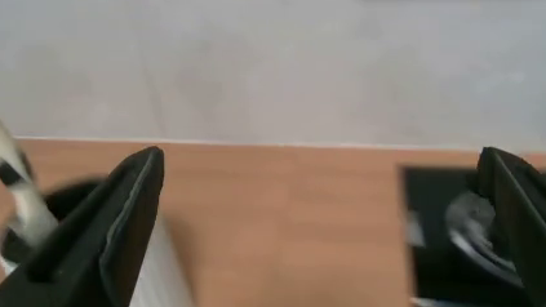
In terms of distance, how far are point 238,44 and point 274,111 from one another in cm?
15.2

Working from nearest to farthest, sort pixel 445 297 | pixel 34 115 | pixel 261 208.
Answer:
pixel 445 297 → pixel 261 208 → pixel 34 115

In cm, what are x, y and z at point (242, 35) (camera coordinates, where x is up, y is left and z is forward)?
(21.7, 5.6, 79.1)

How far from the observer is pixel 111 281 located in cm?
8.6

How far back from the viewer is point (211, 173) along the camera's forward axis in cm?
82.8

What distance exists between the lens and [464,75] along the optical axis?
0.76 meters

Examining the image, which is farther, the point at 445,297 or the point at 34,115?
the point at 34,115

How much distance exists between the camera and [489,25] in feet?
2.30

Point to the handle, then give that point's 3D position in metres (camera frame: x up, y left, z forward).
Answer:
(4, 163), at (-0.009, 0.241, 0.391)

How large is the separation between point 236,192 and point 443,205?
13.99 inches

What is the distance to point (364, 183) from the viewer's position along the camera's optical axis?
0.76m

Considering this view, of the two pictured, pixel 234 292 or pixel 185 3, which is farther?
pixel 185 3

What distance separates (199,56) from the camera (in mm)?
833

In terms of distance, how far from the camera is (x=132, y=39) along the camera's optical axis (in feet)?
2.75

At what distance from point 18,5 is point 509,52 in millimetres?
914

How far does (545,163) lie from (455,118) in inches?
7.22

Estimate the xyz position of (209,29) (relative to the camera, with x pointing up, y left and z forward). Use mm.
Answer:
(229, 116, 797)

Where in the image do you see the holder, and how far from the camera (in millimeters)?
[146, 292], 429 millimeters

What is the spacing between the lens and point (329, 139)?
88.5 centimetres
